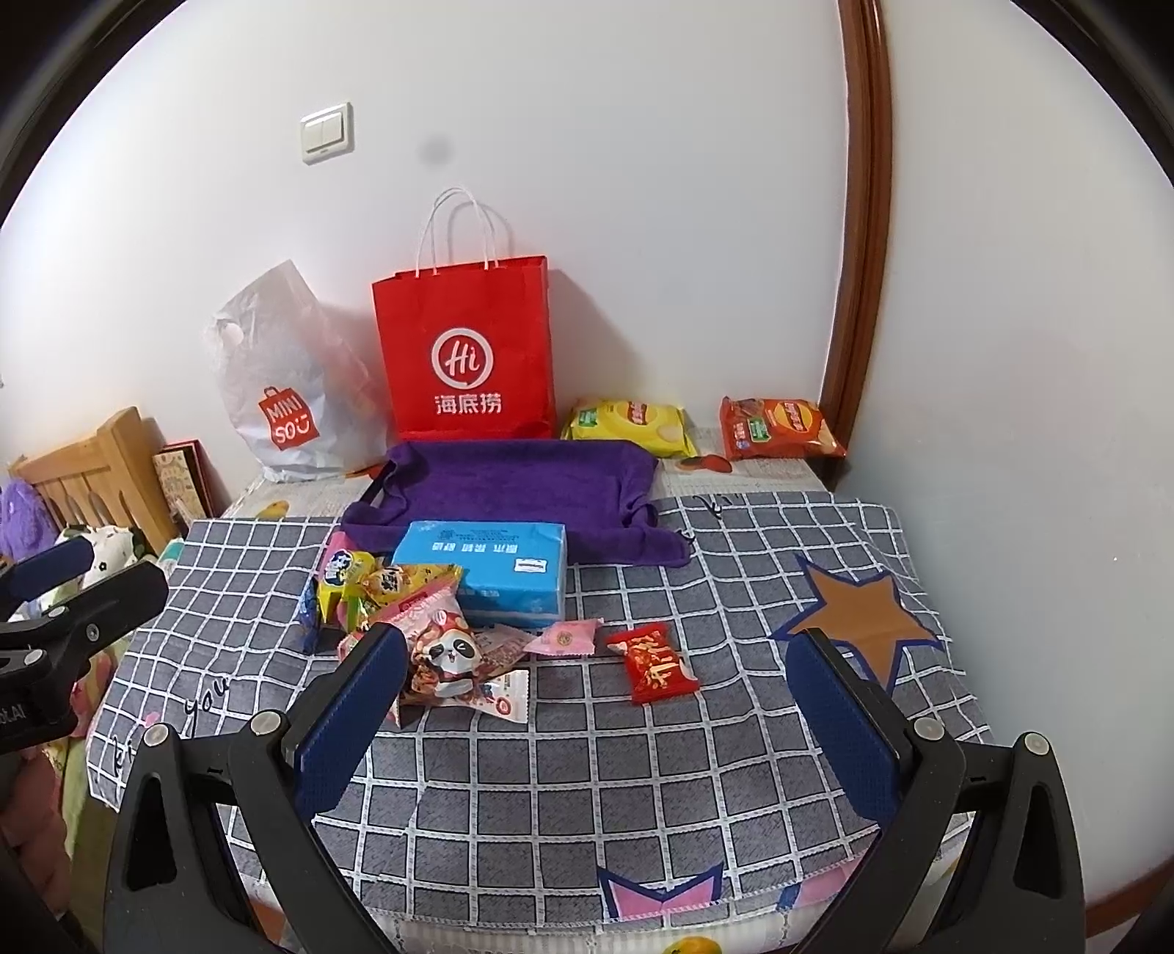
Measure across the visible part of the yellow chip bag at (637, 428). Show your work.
True size ≈ 17.6 cm
Endpoints: (567, 421), (689, 434)
Size in the image = √((689 - 567)² + (434 - 421)²) = 123 px
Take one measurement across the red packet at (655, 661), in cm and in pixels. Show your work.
True size ≈ 4.4 cm
Endpoints: (627, 676), (677, 651)
Size in the image = √((677 - 627)² + (676 - 651)²) = 56 px
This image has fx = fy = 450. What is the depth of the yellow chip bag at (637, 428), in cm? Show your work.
Depth = focal length × true size / size in the image = 450 × 17.6 / 123 = 64.4 cm
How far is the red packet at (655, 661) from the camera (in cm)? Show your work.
Depth = focal length × true size / size in the image = 450 × 4.4 / 56 = 35.4 cm
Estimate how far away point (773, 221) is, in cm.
54.0
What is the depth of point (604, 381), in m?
0.691
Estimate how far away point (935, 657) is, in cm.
32.2
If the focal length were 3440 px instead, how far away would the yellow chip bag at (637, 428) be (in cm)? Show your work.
Depth = focal length × true size / size in the image = 3440 × 17.6 / 123 = 492.2 cm
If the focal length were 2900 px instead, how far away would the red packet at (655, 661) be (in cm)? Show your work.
Depth = focal length × true size / size in the image = 2900 × 4.4 / 56 = 227.9 cm
